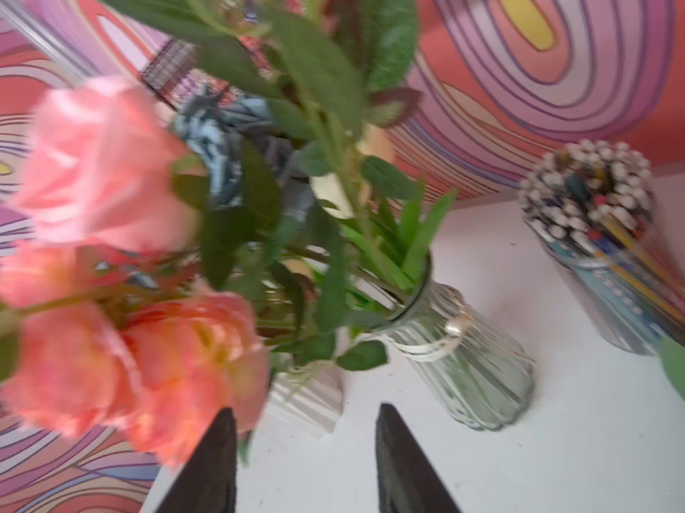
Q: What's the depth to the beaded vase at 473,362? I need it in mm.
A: About 366 mm
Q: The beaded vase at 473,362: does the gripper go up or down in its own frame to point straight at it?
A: Down
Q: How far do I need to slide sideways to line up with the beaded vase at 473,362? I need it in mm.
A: Right by 156 mm
